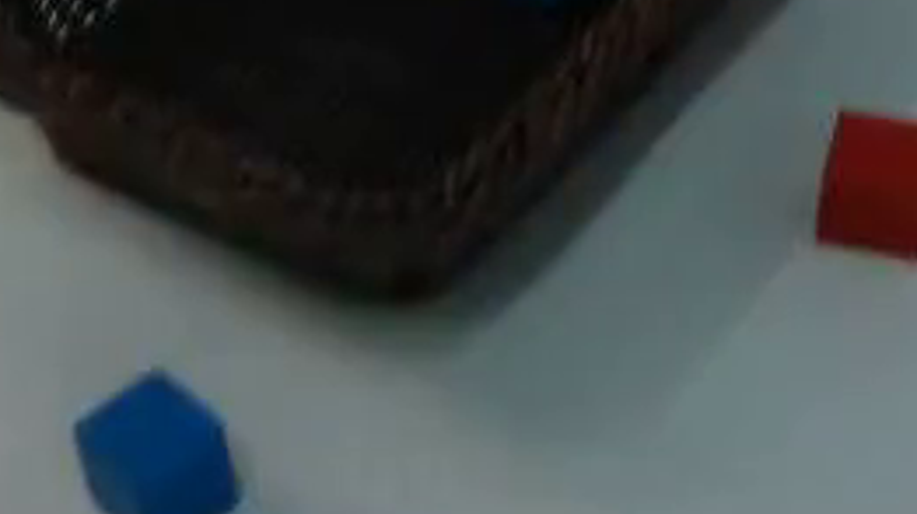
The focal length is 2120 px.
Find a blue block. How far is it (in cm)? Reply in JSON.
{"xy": [155, 452], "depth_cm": 51.1}
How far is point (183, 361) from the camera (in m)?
0.570
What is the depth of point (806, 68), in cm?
64.4
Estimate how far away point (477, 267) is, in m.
0.588
